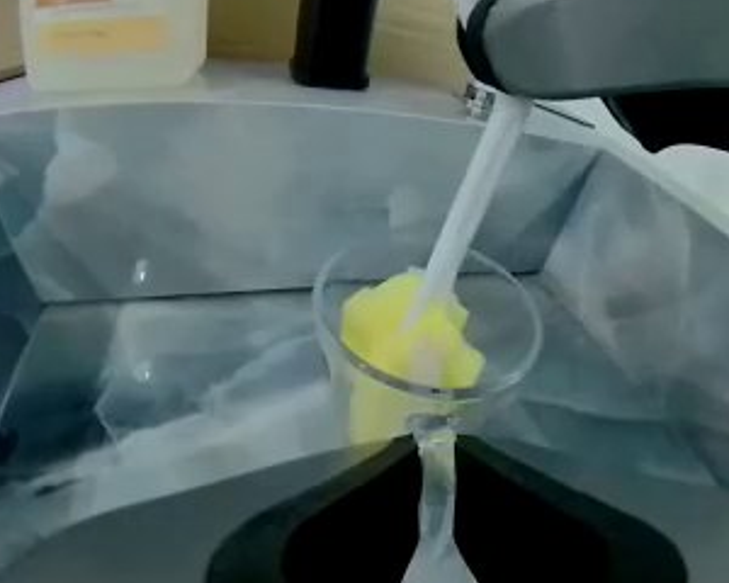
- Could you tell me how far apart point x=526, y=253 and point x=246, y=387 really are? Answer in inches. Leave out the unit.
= 9.3
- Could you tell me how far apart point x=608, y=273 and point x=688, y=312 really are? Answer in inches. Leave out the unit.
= 2.7
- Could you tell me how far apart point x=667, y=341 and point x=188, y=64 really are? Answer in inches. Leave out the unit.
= 13.8
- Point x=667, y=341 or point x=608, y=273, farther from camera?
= point x=608, y=273
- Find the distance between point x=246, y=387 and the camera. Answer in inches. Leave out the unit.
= 8.3
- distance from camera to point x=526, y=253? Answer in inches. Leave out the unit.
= 11.4
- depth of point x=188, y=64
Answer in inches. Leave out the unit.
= 7.3
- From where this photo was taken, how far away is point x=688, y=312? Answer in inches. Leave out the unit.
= 7.1
